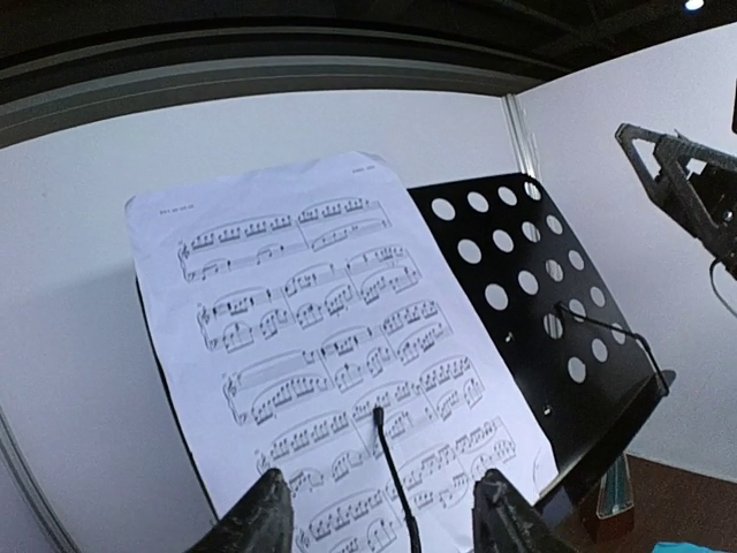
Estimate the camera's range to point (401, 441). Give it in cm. 21.6
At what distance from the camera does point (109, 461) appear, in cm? 47.8
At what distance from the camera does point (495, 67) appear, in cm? 310.6
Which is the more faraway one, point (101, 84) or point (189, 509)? point (101, 84)
